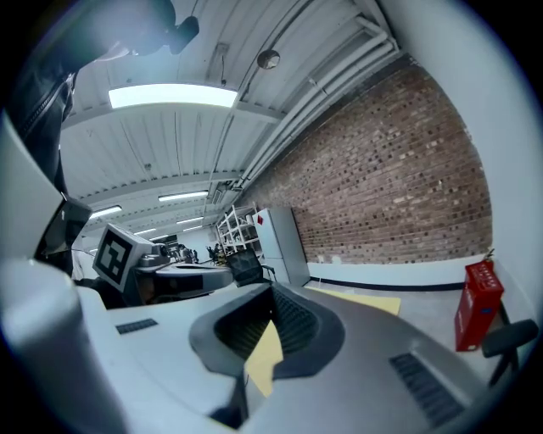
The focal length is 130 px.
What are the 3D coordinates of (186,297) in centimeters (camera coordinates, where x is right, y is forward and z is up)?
(-11.6, 13.8, -10.6)

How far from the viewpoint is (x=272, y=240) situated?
205.6 centimetres

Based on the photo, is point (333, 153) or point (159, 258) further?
point (333, 153)

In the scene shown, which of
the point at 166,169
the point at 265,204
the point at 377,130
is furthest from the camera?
the point at 265,204

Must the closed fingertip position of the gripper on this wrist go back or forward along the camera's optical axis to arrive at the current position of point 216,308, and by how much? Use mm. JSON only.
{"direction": "back", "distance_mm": 34}

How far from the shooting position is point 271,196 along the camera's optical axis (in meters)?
2.810

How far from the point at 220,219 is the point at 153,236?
10.308 feet

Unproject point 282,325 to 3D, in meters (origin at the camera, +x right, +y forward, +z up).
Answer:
(0.008, 0.082, -0.082)

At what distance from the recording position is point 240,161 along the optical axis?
9.248 ft

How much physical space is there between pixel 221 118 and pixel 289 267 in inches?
99.43

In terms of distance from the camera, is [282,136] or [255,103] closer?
[255,103]

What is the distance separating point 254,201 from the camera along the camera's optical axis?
348.1cm

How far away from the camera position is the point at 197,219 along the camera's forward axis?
175.22 inches

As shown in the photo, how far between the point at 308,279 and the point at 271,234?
115.7 cm

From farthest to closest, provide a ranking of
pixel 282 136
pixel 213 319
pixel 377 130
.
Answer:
pixel 282 136, pixel 377 130, pixel 213 319

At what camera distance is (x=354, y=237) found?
1536 mm

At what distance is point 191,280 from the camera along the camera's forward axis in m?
0.145

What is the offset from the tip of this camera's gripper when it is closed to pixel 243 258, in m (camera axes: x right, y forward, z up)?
(-0.435, 1.822, -0.575)

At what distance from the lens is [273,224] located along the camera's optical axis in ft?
6.640

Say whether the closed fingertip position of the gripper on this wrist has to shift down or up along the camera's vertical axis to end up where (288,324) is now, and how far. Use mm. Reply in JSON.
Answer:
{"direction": "down", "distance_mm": 25}

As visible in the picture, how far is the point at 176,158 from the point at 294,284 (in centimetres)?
309.0

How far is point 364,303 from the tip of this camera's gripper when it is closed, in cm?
64.6

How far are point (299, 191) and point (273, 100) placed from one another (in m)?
1.468

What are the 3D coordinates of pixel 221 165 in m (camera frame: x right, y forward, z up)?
(-1.165, 2.733, 1.230)

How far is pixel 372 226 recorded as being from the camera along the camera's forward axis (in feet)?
4.346

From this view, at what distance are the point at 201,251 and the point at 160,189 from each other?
3329 millimetres

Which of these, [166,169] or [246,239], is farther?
[246,239]
